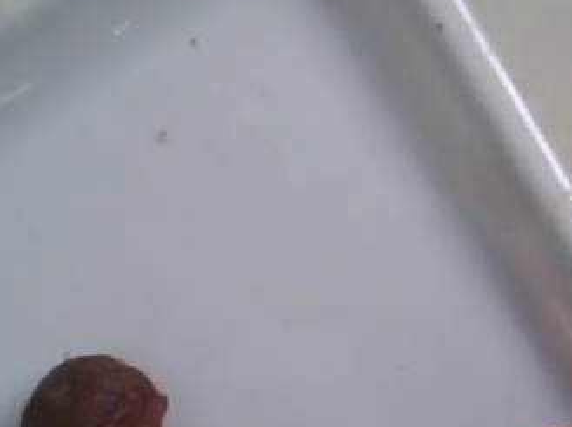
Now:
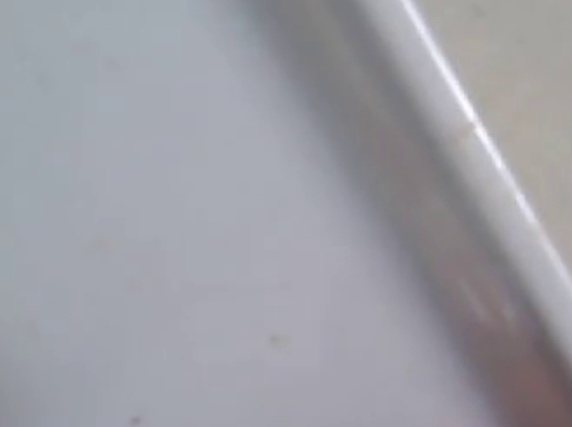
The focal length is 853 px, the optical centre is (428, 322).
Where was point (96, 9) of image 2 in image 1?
[261, 104]
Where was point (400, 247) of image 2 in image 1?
[504, 284]
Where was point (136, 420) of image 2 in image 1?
out of view
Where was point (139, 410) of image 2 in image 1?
[294, 422]
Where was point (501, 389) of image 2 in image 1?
out of view
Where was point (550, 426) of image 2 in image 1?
out of view
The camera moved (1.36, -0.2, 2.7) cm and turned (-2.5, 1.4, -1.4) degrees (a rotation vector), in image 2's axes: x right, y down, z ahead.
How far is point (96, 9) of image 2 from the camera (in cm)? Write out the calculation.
Same point in image 1: (261, 104)
Lens distortion: small
With the camera's turn undone = (261, 104) rotated by (2.5, -1.4, 1.4) degrees = (243, 58)
Shift in x = 243 - 96 = 147 px
Pixels from centre = 243 - 428 = -185 px
Depth = (focal length * move right - pixels from centre * move ahead) / shift = (853 * 1.36 - (-185) * 2.7) / 147 = (1160.08 - (-499.5)) / 147 = 1659.58 / 147 = 11.3 cm
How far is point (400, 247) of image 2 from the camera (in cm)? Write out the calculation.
Same point in image 1: (504, 284)
Lens distortion: small
With the camera's turn undone = (504, 284) rotated by (2.5, -1.4, 1.4) degrees = (485, 248)
Shift in x = 485 - 400 = 85 px
Pixels from centre = 485 - 428 = 57 px
Depth = (focal length * move right - pixels from centre * move ahead) / shift = (853 * 1.36 - 57 * 2.7) / 85 = (1160.08 - 153.9) / 85 = 1006.18 / 85 = 11.8 cm
